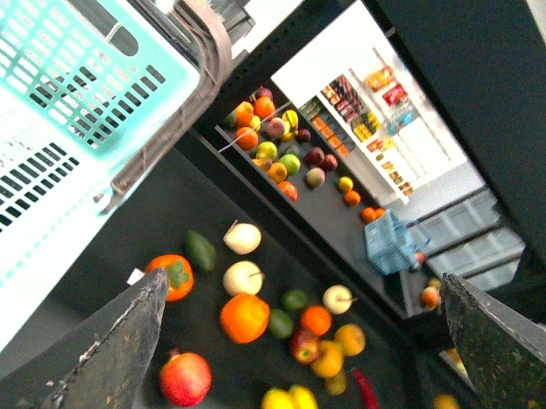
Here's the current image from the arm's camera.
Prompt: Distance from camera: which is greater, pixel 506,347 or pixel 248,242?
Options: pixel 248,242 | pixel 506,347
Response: pixel 248,242

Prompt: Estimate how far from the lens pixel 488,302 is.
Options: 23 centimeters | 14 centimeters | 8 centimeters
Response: 8 centimeters

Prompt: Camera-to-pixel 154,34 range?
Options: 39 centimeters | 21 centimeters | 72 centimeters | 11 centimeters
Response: 39 centimeters

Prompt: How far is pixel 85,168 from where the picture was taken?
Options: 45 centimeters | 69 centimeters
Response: 45 centimeters

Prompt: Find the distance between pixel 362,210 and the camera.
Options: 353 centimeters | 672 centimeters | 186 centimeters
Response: 186 centimeters

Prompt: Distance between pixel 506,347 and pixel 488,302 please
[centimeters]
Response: 1 centimeter

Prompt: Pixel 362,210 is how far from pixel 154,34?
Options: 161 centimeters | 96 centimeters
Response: 161 centimeters

